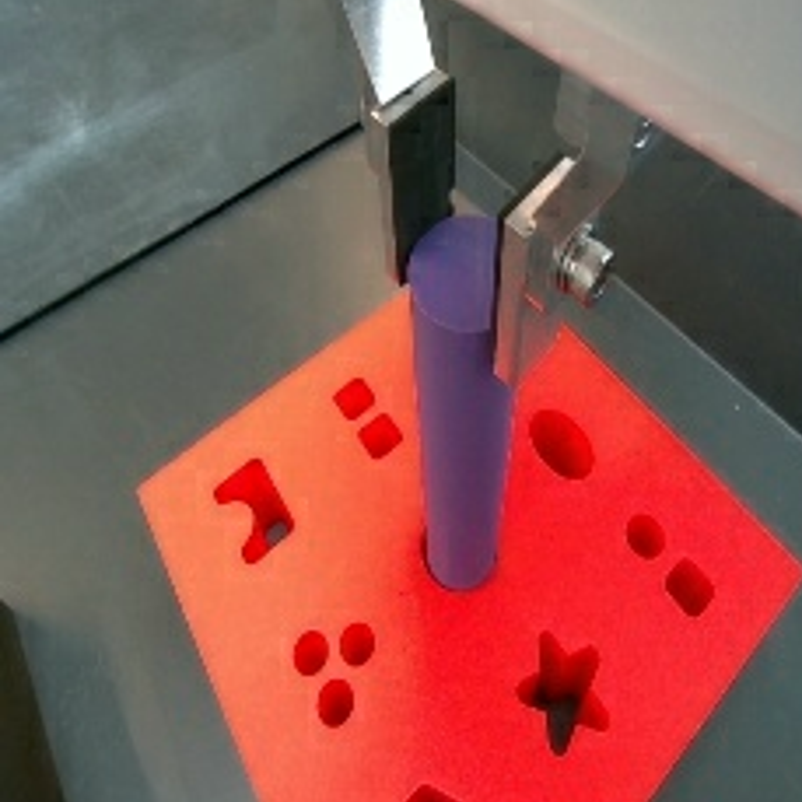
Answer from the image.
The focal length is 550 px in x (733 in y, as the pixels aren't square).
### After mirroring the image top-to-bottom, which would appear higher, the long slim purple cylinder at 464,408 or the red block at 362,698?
The red block.

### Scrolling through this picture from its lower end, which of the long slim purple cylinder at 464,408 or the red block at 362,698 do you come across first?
The red block.

